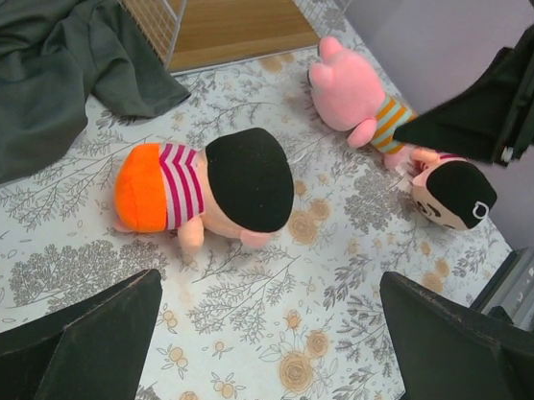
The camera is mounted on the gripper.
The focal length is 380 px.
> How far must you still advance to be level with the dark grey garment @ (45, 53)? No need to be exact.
Approx. 12 inches
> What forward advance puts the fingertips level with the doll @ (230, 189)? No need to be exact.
Approx. 7 inches
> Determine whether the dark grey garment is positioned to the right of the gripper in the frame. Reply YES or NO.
NO
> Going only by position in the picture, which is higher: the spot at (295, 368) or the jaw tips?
The jaw tips
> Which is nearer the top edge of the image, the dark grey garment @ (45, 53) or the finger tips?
The dark grey garment @ (45, 53)
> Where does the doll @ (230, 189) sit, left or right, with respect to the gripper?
Left
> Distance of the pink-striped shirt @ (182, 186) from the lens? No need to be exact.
Approx. 13 inches
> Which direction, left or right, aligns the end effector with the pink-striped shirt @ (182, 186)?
Left
